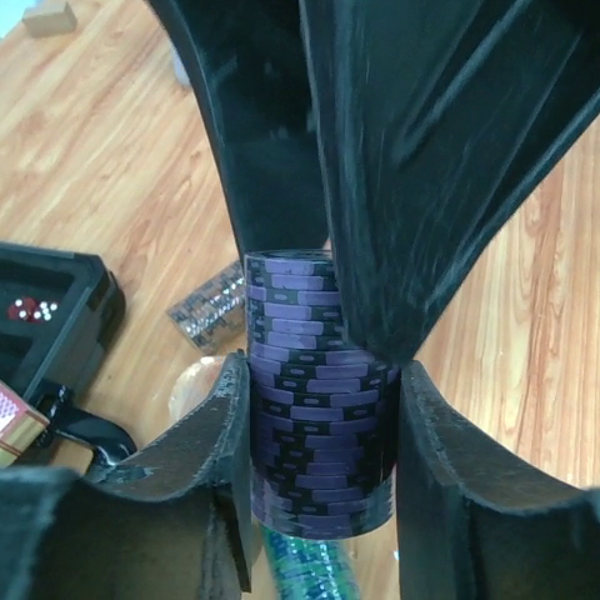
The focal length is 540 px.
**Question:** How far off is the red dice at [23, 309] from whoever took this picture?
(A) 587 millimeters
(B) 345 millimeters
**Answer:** (B)

